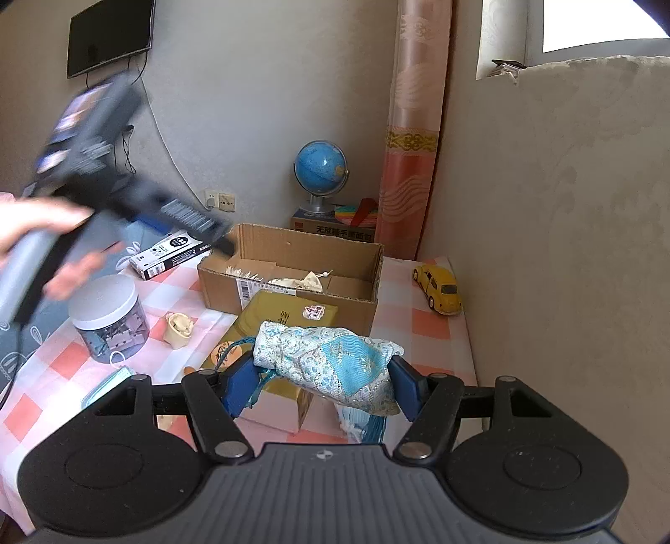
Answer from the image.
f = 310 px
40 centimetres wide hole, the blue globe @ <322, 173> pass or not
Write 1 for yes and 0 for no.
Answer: 1
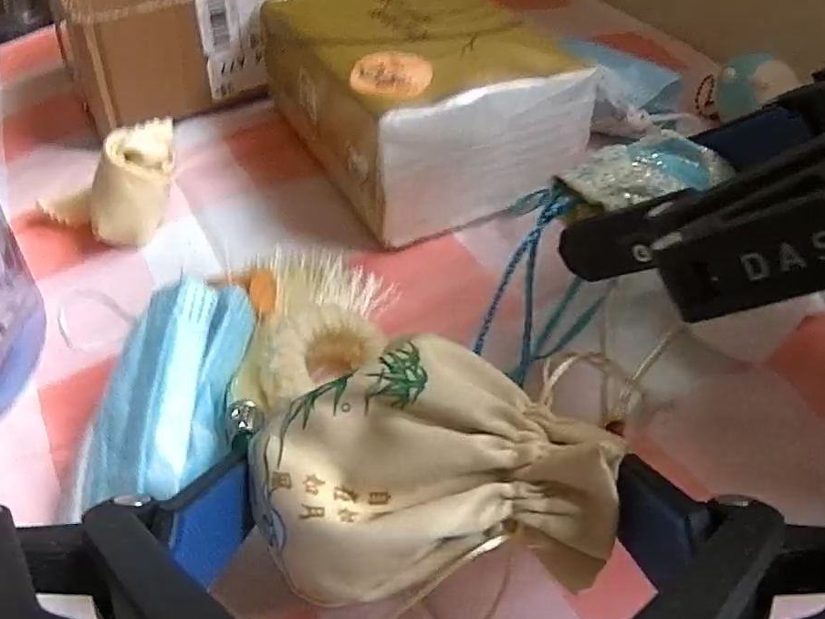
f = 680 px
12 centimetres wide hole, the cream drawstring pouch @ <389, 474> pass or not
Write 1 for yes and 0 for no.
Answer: 1
